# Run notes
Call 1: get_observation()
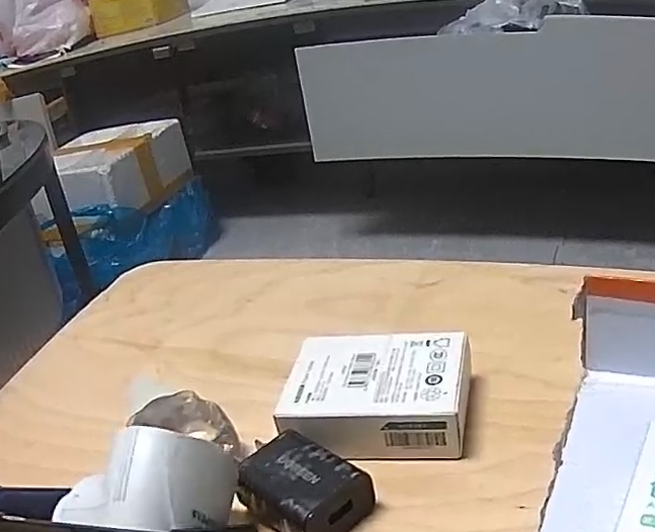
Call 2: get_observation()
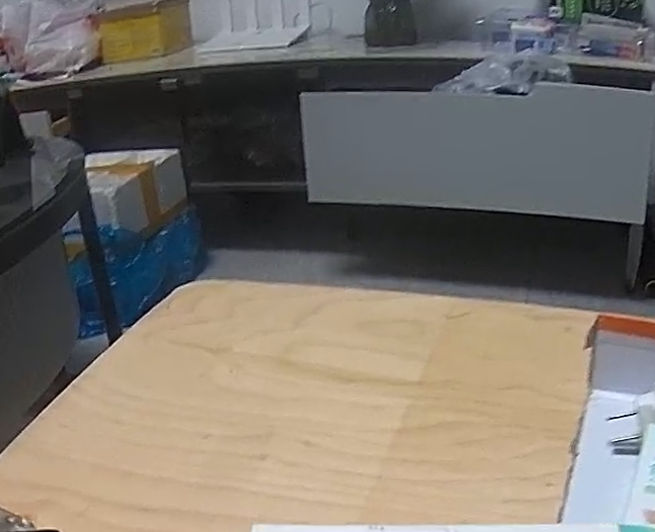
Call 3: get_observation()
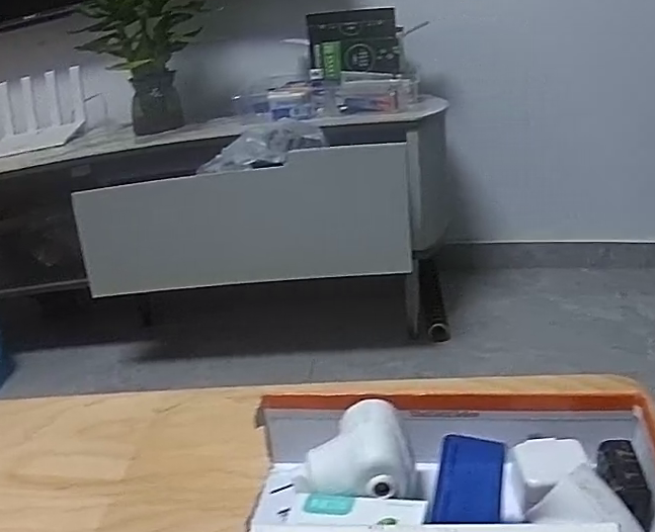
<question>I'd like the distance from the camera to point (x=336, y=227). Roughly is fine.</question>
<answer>About 1.3 metres.</answer>
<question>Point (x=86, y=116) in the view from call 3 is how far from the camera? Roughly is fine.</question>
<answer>Point (x=86, y=116) in the view from call 3 sits about 1.7 metres away.</answer>
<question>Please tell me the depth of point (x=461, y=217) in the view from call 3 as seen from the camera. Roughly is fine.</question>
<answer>About 1.8 metres from the camera.</answer>
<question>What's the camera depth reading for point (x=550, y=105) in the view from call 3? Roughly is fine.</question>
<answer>About 1.6 metres from the camera.</answer>
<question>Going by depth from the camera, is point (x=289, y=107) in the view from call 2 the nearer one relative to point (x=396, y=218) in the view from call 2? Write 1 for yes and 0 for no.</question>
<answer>1</answer>
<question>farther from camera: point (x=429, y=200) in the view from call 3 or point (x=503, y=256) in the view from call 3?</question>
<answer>Point (x=503, y=256) in the view from call 3 is further.</answer>
